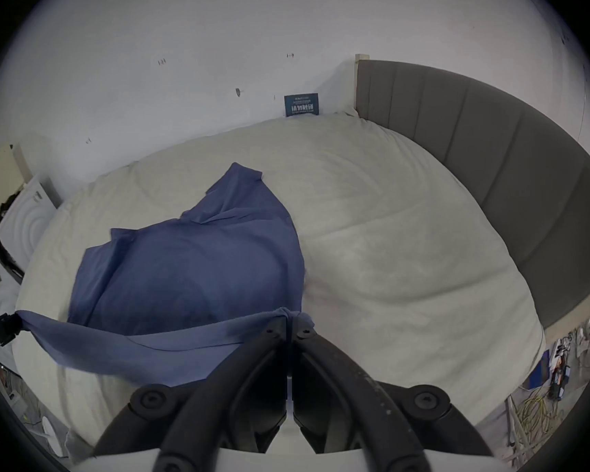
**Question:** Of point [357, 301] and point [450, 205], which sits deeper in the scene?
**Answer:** Point [450, 205]

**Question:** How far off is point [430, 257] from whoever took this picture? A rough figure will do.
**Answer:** 278mm

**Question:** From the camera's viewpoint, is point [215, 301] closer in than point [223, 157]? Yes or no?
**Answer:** Yes

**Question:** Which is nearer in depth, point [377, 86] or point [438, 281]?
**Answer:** Point [438, 281]

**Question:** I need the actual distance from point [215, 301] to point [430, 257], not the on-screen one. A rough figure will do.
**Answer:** 356mm

